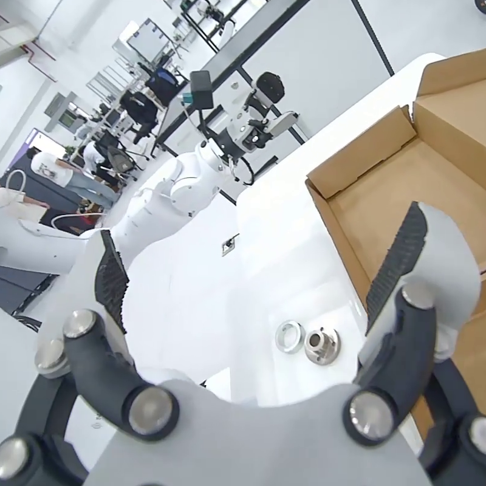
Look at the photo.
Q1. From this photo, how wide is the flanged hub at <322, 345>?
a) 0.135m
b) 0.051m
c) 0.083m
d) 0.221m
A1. b

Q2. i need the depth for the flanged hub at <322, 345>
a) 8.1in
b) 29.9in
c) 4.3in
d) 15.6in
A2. d

